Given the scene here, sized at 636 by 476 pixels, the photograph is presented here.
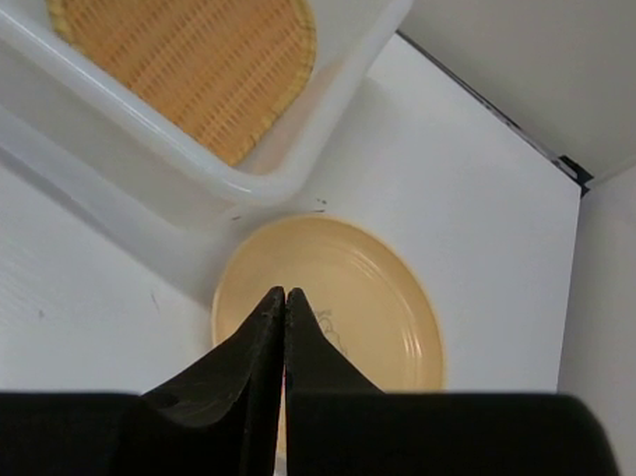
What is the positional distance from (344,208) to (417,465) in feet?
1.527

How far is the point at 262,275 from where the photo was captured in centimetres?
42.3

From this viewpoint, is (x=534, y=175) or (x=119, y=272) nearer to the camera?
(x=119, y=272)

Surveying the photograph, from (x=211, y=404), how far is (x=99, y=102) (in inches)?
9.62

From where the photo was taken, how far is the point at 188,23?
1.330 feet

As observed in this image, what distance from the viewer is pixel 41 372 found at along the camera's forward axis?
1.062ft

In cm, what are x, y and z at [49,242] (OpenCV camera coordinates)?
(-17.6, 0.3, 35.5)

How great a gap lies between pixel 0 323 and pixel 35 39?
16.7 cm

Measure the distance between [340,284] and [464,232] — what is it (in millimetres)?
174

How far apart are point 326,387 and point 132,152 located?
0.283 meters

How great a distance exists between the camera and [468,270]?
54.1 cm

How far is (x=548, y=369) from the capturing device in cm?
53.7

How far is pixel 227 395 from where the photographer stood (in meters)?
0.077

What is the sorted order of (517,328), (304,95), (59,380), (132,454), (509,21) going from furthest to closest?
(509,21) → (517,328) → (304,95) → (59,380) → (132,454)

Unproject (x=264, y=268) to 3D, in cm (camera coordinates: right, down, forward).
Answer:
(-4.1, 2.4, 42.6)

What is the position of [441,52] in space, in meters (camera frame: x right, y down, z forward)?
(0.155, -0.234, 0.689)

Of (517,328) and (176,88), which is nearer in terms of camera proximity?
(176,88)

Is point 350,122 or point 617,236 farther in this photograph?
point 617,236

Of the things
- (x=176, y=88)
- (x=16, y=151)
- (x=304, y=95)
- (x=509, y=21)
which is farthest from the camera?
(x=509, y=21)

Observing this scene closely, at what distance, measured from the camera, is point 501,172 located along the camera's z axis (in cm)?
63.4

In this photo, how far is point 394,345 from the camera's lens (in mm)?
457

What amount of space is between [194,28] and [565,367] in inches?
19.44

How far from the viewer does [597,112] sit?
26.29 inches
